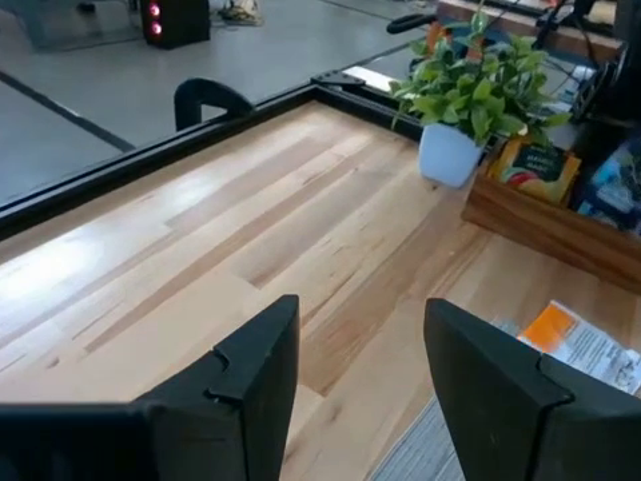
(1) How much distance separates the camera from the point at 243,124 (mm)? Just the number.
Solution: 522
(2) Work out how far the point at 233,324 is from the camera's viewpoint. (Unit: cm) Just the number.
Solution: 30.5
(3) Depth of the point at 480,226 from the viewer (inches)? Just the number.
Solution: 16.9
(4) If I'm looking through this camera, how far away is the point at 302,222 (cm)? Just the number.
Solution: 40.2
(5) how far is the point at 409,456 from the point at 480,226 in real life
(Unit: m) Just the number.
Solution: 0.254
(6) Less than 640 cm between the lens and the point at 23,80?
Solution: yes
